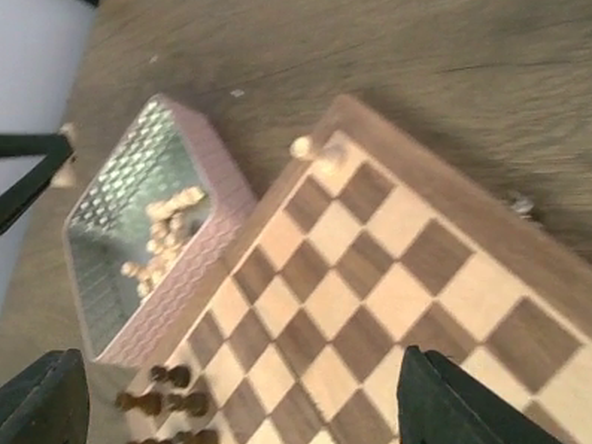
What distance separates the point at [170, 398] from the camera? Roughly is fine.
14 inches.
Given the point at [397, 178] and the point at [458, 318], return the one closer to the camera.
The point at [458, 318].
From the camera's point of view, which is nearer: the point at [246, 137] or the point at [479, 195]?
The point at [479, 195].
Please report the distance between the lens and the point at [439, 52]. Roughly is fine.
15 inches.
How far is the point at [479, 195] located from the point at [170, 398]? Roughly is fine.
9 inches.
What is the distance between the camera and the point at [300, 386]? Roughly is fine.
13 inches.
